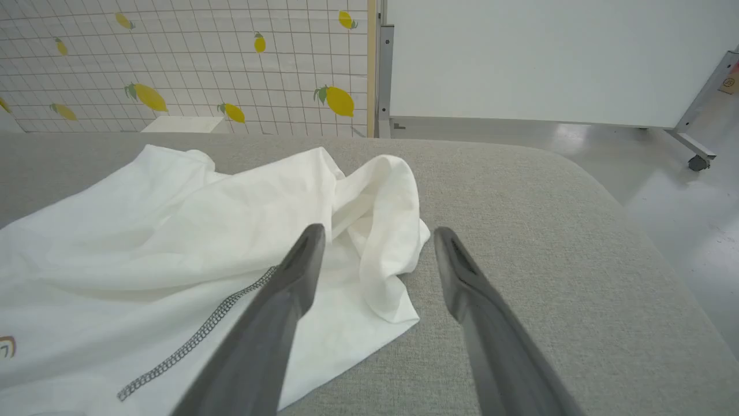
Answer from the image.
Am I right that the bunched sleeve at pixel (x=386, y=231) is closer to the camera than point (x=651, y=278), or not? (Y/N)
Y.
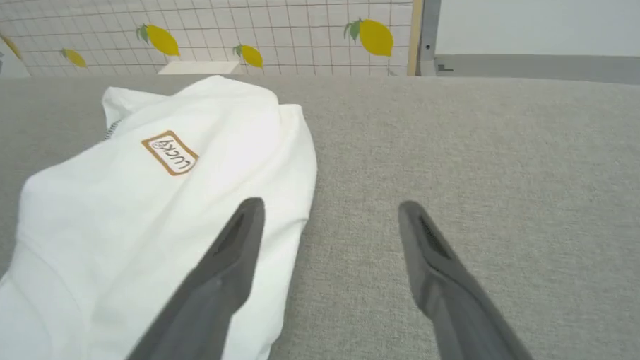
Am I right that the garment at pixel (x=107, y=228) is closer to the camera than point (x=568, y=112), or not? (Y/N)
Y.
